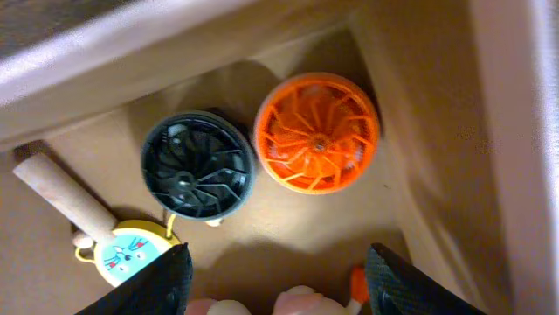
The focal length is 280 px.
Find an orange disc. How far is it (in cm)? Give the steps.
Position in the image: (317, 122)
Edges: (255, 133), (378, 133)
Size in the image = 378 - 255 = 123 px
True size ≈ 5.3 cm
Depth = focal length * true size / size in the image = 280 * 5.3 / 123 = 12.1 cm
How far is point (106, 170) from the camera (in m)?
0.158
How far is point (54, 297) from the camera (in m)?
0.189
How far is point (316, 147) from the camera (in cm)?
12.4
